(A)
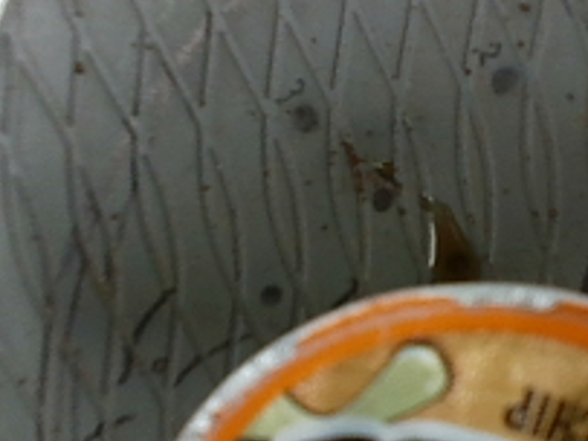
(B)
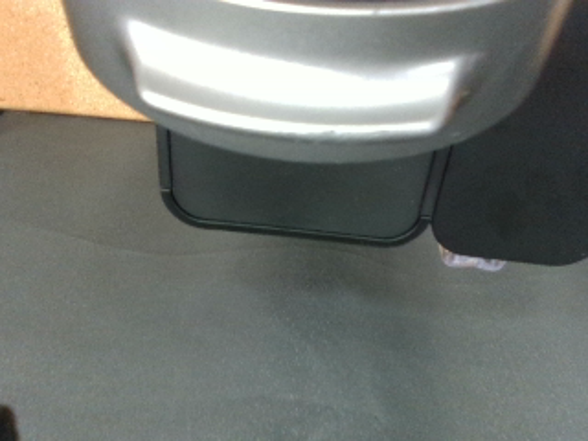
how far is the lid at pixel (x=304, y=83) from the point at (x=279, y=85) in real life The point at (x=279, y=85) and the lid at pixel (x=304, y=83) are 0.4 cm apart.
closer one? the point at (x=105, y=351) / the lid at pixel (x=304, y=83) In the depth comparison of the point at (x=105, y=351) and the lid at pixel (x=304, y=83), the closer one is the lid at pixel (x=304, y=83).
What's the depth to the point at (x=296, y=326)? From the lens, the point at (x=296, y=326) is about 33.8 cm away.
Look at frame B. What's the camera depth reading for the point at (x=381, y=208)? In camera coordinates, the point at (x=381, y=208) has a depth of 24.6 cm.
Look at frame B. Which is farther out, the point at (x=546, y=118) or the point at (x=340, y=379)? From the camera's viewpoint, the farther of the point at (x=546, y=118) and the point at (x=340, y=379) is the point at (x=340, y=379).
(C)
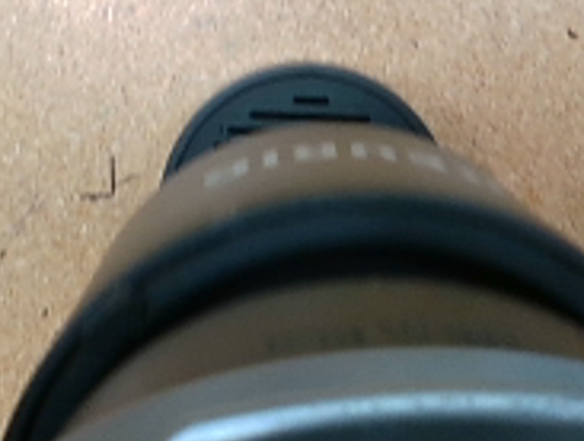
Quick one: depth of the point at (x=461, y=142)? The range from the camera to the point at (x=461, y=142) is 41.9 cm.
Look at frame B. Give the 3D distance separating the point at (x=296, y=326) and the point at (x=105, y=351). The straight-line distance between the point at (x=296, y=326) and the point at (x=105, y=351) is 11.0 cm.
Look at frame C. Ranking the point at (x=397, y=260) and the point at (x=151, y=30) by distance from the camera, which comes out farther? As for the point at (x=397, y=260) and the point at (x=151, y=30), the farther away is the point at (x=151, y=30).
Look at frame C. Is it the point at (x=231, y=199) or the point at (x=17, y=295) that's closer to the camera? Out of the point at (x=231, y=199) and the point at (x=17, y=295), closest to the camera is the point at (x=231, y=199).
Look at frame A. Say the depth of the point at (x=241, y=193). The point at (x=241, y=193) has a depth from the camera of 13.8 cm.
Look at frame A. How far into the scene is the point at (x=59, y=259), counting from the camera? The point at (x=59, y=259) has a depth from the camera of 14.4 cm.
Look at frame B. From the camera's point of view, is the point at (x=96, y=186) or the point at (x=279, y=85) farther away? Of the point at (x=279, y=85) and the point at (x=96, y=186), the camera is farther from the point at (x=96, y=186).
